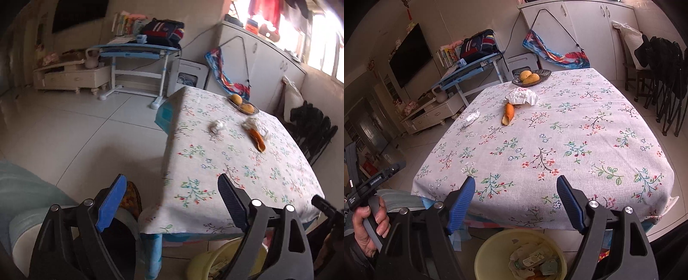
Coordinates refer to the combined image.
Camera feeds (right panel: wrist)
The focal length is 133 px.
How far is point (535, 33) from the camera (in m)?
0.865
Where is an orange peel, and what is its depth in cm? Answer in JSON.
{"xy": [509, 113], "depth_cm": 28.7}
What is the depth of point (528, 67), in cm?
115.1
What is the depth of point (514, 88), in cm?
45.2
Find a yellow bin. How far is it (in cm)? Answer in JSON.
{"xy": [520, 254], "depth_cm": 35.7}
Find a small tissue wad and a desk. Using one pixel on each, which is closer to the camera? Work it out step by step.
Small tissue wad: pixel (472, 117), depth ≈ 34.2 cm
Desk: pixel (559, 140), depth ≈ 19.8 cm
Compare the depths: 19.8 < 34.2
Closer to the camera: desk
